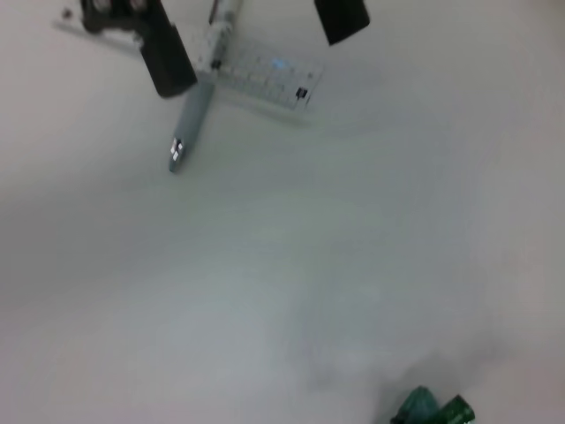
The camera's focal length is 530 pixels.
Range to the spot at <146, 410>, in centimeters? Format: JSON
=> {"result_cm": 24.2}
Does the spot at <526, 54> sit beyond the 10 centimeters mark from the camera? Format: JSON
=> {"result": true}
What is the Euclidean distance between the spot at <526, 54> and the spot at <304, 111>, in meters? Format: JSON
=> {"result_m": 0.124}
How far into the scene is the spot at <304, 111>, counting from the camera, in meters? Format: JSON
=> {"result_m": 0.287}
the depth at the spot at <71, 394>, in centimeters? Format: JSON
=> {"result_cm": 24.6}
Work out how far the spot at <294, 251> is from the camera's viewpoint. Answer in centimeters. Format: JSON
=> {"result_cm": 26.2}
